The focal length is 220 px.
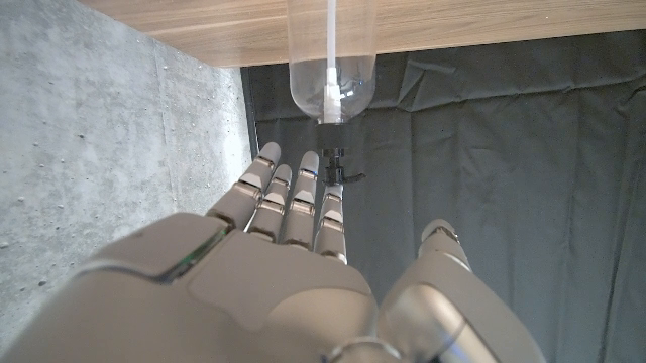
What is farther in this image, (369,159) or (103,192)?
(369,159)

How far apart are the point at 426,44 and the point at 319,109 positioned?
16.27 inches

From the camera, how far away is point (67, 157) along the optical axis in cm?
28.3

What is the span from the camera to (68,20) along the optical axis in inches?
11.13

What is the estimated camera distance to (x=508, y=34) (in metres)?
0.429

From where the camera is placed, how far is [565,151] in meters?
0.495

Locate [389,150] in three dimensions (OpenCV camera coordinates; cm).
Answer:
(15.8, -9.1, 57.0)

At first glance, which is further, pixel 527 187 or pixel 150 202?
pixel 527 187

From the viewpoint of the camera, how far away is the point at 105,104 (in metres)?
0.326

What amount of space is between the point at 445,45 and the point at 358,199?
0.372 meters

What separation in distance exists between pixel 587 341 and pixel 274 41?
986 mm

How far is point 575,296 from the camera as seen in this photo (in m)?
0.550

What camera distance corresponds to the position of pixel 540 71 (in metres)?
0.477

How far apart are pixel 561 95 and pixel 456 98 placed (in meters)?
0.205

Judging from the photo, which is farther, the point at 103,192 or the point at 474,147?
the point at 474,147

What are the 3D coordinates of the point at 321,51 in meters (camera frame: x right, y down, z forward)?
(-0.004, -0.092, 0.162)

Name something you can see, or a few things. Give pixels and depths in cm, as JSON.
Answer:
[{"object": "bottle", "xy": [331, 61], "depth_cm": 16.3}]

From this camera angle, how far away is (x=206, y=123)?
559 mm
